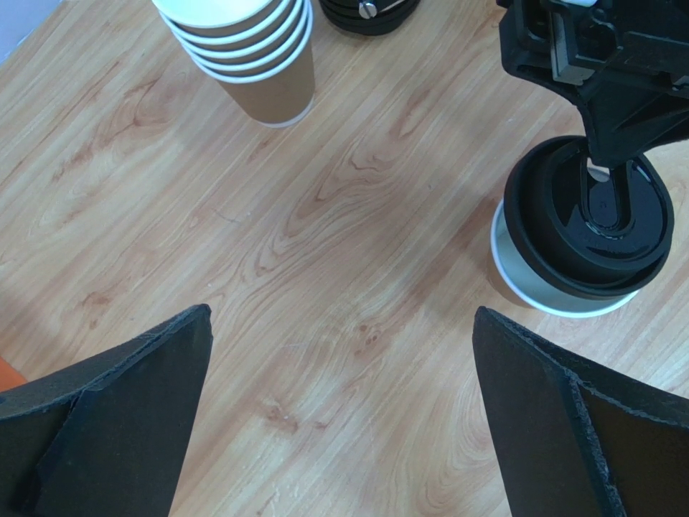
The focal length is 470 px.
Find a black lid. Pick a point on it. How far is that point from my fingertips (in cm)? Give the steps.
Where the fingertips would meet: at (341, 322), depth ≈ 14.9 cm
Black lid: at (587, 223), depth ≈ 22.6 cm
Forward = object depth − fingertip depth = 22.6 − 14.9 = 7.7 cm
Right of the fingertips ≈ 12.0 cm
Down from the fingertips ≈ -3.8 cm
Total distance = √(forward² + right² + down²) = √(7.7² + 12.0² + (-3.8)²) = 14.8 cm
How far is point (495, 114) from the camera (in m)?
0.377
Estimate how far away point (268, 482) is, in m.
0.342
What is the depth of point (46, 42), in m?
0.439
